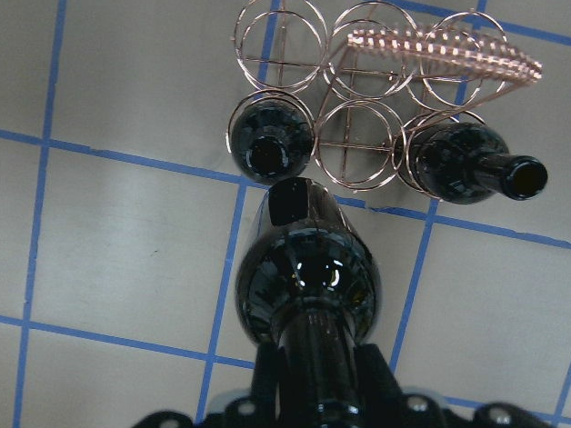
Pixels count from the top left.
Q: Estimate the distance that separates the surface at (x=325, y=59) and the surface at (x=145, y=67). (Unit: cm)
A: ~21.4 cm
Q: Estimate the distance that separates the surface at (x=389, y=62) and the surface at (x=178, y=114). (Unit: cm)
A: ~25.9 cm
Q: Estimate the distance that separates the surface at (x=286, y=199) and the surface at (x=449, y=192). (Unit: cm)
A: ~16.8 cm
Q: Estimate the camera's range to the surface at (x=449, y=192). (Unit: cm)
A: 35.6 cm or so.
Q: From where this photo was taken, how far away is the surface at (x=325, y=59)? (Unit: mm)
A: The depth is 496 mm.
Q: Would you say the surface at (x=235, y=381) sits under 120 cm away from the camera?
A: Yep.
